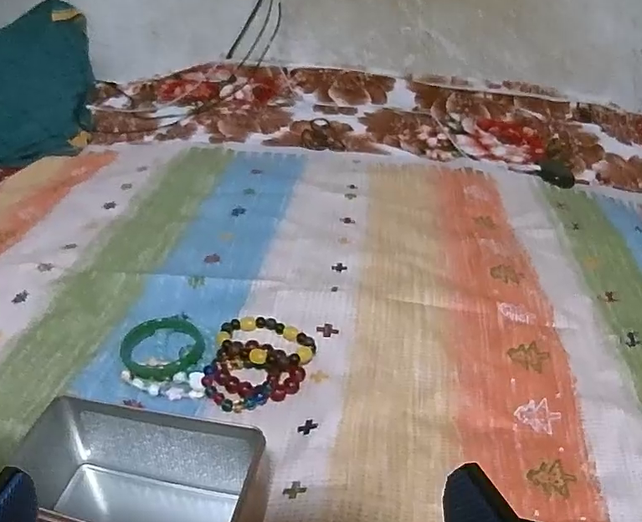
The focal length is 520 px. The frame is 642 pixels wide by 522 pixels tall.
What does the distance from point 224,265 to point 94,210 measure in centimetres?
25.2

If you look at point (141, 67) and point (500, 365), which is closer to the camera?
point (500, 365)

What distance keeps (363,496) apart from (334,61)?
99.0 cm

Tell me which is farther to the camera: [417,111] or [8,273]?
[417,111]

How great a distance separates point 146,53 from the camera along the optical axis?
113.4 centimetres

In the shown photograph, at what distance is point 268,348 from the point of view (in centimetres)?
43.5

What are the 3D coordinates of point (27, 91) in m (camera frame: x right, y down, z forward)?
(-0.626, -0.400, 0.964)

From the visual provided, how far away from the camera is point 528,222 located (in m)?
0.685

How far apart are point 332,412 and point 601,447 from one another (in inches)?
8.84

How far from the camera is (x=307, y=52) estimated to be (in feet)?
3.592

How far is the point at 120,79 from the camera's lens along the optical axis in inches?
45.85

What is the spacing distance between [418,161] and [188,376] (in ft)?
1.929

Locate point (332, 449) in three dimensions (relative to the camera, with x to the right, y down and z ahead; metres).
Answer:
(0.010, 0.132, 0.345)

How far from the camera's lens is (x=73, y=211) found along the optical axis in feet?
2.206

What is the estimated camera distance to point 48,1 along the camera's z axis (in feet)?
3.488

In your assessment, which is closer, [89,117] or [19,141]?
[19,141]

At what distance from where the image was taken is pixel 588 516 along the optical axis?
29.6 centimetres
